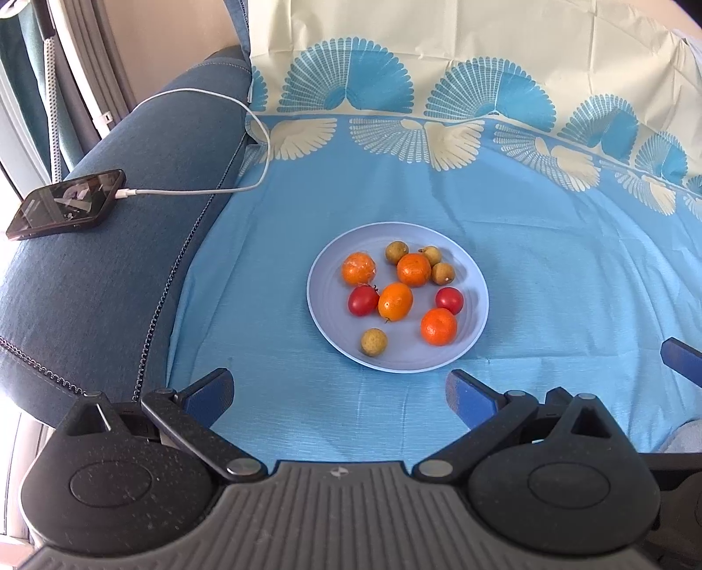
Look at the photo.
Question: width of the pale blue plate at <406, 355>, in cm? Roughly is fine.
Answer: 19 cm

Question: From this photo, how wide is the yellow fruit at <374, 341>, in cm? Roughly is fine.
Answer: 3 cm

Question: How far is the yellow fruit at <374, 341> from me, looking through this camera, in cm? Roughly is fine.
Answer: 30 cm

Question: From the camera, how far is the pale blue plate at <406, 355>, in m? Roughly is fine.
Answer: 0.31 m

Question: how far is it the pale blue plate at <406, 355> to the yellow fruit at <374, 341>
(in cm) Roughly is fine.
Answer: 4 cm

